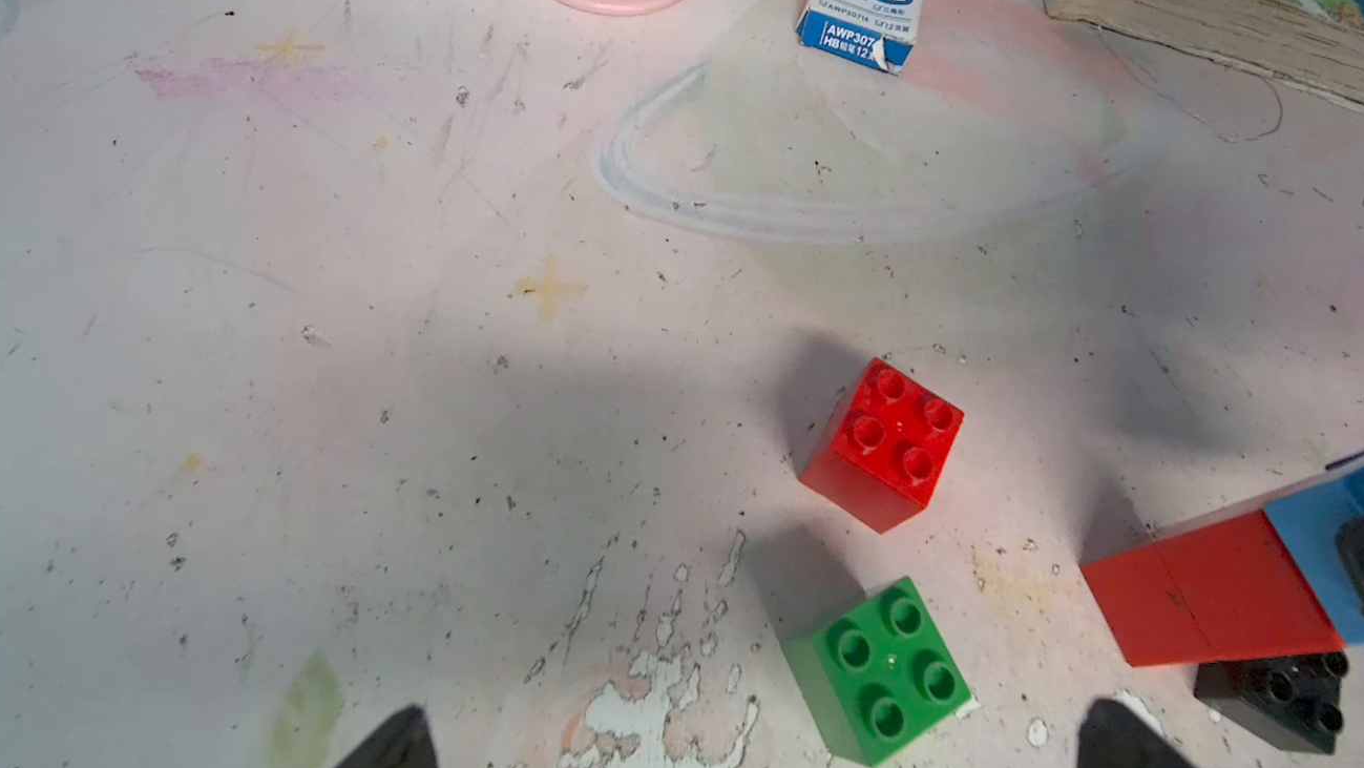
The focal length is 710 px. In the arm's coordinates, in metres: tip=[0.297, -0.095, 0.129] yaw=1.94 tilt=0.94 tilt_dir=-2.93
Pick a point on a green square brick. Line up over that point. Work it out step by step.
Green square brick: at (874, 668)
Where the gripper would land: (669, 698)
Error right in the image ≈ 0.047 m
Error up in the image ≈ 0.006 m
Image right, in the arm's axes = (cos(yaw), sin(yaw)) = (cos(1.94), sin(1.94)) = (-0.361, 0.933)
Image up, in the arm's axes = (-sin(yaw), cos(yaw)) = (-0.933, -0.361)
Move = error right × image right + error up × image up = 0.047 × (-0.361, 0.933) + 0.006 × (-0.933, -0.361) = (-0.023, 0.042) m
Goal = tip + move = (0.297, -0.095) + (-0.023, 0.042) = (0.274, -0.053) m
Length of the move = √((-0.023)² + 0.042²) = 0.048 m
Lined up to begin with (within 0.02 m)? 0.048 ≥ 0.02, so no
